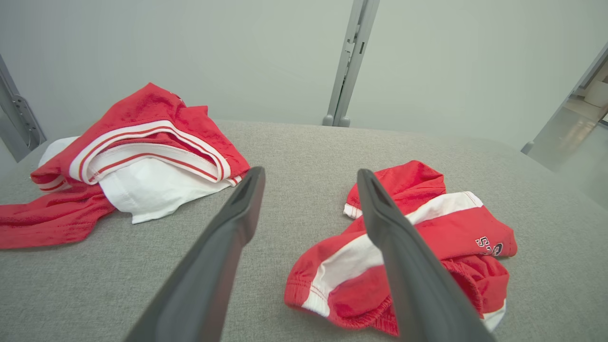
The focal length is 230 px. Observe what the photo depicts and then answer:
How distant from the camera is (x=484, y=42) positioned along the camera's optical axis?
77.9 cm

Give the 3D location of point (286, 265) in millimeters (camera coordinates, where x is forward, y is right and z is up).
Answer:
(236, -18, -104)

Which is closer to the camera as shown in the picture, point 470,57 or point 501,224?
point 501,224

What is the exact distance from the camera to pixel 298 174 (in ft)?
1.132

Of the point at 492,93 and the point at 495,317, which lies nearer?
the point at 495,317

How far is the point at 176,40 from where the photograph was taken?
0.643m

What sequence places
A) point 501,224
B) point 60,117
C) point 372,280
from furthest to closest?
point 60,117
point 501,224
point 372,280

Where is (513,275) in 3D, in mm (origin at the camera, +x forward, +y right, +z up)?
(272, 258, -138)

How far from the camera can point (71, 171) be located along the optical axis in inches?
8.71

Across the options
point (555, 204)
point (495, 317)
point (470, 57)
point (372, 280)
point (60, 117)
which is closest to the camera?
point (372, 280)

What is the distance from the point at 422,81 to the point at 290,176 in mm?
746

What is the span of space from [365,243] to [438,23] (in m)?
0.829

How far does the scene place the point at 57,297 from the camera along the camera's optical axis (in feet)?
0.592

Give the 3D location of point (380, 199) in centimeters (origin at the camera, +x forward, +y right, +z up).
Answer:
(8.6, 2.9, -1.4)

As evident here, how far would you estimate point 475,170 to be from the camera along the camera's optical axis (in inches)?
17.69

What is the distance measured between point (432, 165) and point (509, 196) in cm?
13.8

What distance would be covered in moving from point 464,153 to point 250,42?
636 mm

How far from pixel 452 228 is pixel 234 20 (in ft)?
2.317

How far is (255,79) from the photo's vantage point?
0.746 metres

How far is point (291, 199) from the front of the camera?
304 mm

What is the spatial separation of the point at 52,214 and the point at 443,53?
102.2cm

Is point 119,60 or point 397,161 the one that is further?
point 119,60

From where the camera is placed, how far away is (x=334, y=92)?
2.701ft
